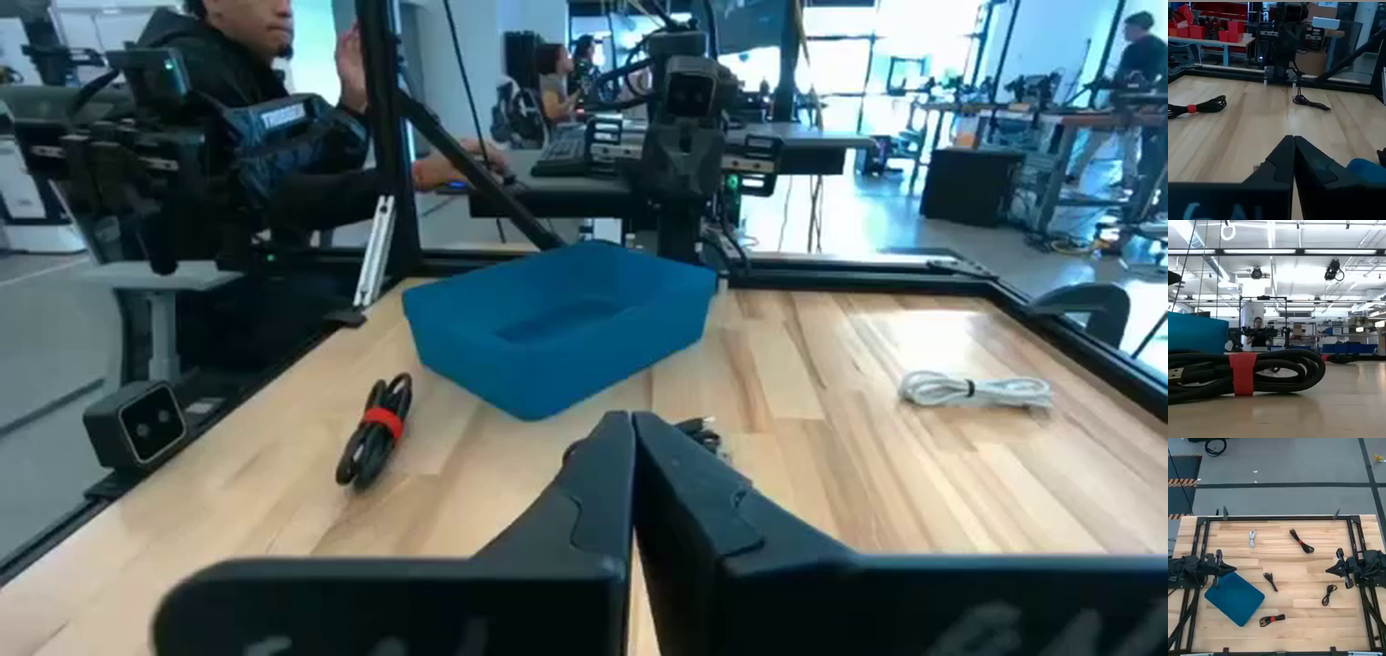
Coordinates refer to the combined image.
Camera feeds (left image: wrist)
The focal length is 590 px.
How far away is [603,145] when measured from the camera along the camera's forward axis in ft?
1.841

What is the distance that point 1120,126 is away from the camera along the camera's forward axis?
3514mm

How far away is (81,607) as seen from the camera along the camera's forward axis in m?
0.299

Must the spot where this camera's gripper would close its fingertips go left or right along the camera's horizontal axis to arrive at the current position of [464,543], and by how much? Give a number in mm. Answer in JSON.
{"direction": "left", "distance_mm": 77}

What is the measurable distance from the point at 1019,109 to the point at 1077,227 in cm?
86.0

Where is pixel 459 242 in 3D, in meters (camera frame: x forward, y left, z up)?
(0.903, 0.184, 0.138)

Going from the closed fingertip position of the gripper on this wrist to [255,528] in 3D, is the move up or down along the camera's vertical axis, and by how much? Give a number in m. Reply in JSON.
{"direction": "down", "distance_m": 0.098}

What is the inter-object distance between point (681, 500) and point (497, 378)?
39.3cm

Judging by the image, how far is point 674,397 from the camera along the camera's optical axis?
489 millimetres

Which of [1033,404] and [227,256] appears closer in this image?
[1033,404]

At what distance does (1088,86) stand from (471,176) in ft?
15.187

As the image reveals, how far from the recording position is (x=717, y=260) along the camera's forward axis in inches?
30.11

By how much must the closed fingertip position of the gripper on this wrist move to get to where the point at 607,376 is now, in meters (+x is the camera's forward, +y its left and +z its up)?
(0.384, -0.012, -0.017)

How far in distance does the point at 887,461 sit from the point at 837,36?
4.456 meters

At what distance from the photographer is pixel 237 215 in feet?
2.689

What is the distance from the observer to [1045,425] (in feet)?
1.451

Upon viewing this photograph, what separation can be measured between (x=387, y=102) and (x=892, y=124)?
444.7 centimetres

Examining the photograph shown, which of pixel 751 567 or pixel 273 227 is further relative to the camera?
pixel 273 227

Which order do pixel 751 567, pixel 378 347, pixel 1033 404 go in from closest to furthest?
pixel 751 567, pixel 1033 404, pixel 378 347

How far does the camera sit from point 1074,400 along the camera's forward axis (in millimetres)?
476

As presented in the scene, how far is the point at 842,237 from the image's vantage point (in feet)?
12.401

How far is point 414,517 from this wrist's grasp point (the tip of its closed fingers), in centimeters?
28.8

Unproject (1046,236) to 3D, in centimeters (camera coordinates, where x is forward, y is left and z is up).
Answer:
(372.7, -297.6, 62.1)

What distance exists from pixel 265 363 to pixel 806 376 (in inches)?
20.58

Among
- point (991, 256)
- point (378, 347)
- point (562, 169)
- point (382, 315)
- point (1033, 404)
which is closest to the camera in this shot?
point (1033, 404)

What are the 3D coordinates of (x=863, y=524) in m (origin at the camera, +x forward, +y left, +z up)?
(0.348, -0.167, -0.113)

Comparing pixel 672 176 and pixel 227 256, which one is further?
pixel 227 256
